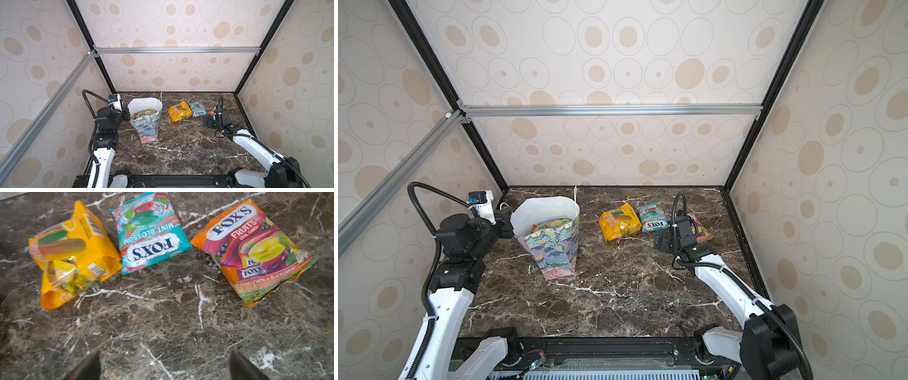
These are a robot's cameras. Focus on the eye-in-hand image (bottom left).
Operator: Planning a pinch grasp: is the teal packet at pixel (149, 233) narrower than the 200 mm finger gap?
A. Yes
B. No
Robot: A. Yes
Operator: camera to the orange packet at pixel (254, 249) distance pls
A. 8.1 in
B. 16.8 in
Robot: A. 8.1 in
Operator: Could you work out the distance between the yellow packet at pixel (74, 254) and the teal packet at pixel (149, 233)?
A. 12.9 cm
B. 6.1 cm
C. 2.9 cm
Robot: A. 12.9 cm
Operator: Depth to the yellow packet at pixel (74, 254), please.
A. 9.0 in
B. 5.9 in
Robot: A. 9.0 in
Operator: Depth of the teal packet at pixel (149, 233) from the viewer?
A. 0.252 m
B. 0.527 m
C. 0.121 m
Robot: A. 0.252 m
